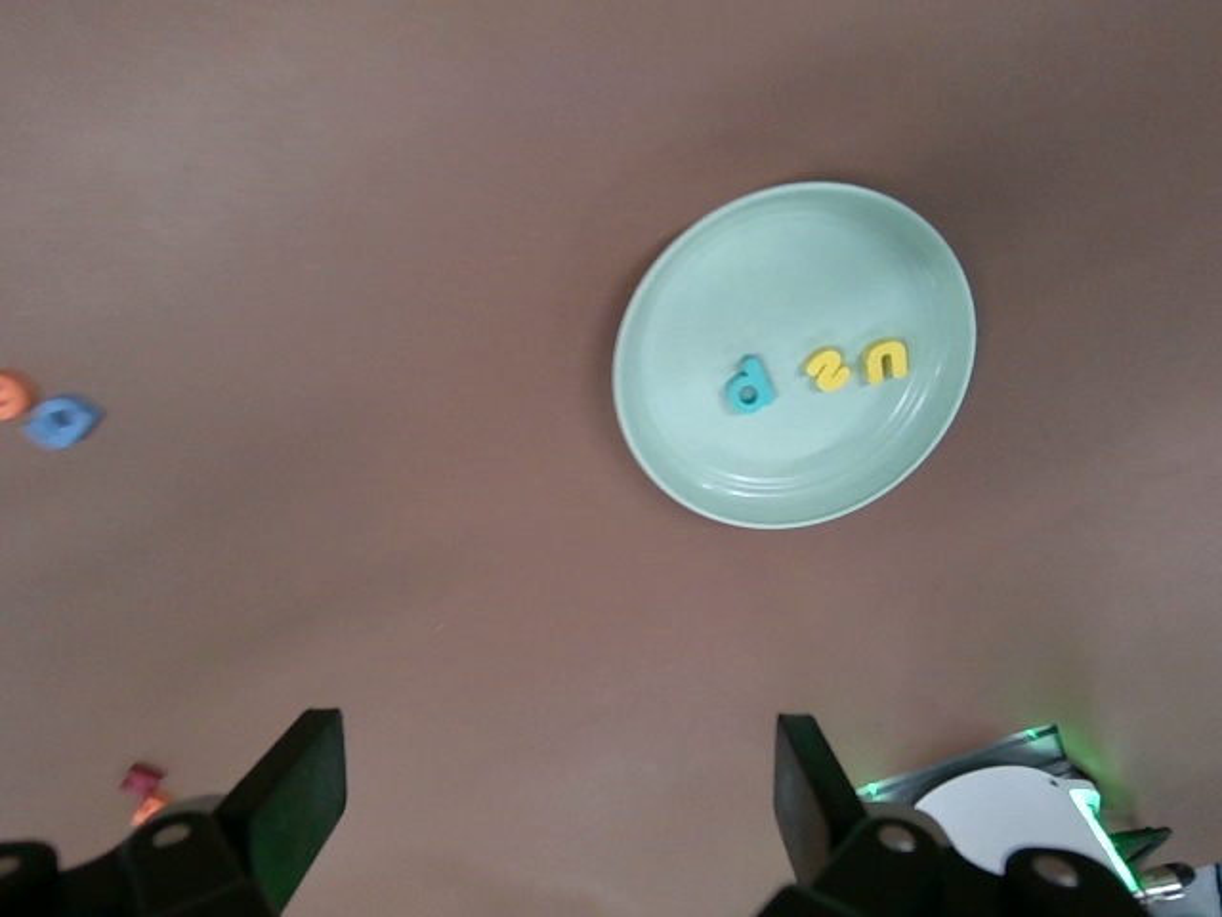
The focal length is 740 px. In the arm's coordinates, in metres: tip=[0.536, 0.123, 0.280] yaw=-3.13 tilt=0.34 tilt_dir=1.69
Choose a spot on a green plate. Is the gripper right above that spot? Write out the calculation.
Green plate: at (802, 270)
Spot straight below the gripper: (571, 351)
Gap right in the image ≈ 0.127 m
Gap up in the image ≈ 0.044 m
Image right, in the arm's axes = (cos(yaw), sin(yaw)) = (cos(-3.13), sin(-3.13)) = (-1.000, -0.012)
Image up, in the arm's axes = (-sin(yaw), cos(yaw)) = (0.012, -1.000)
Move = gap right × image right + gap up × image up = 0.127 × (-1.000, -0.012) + 0.044 × (0.012, -1.000) = (-0.126, -0.046) m
Goal = tip + move = (0.536, 0.123) + (-0.126, -0.046) = (0.410, 0.077) m
Length of the move = √((-0.126)² + (-0.046)²) = 0.134 m
Lined up (within 0.02 m)? 0.134 ≥ 0.02, so no
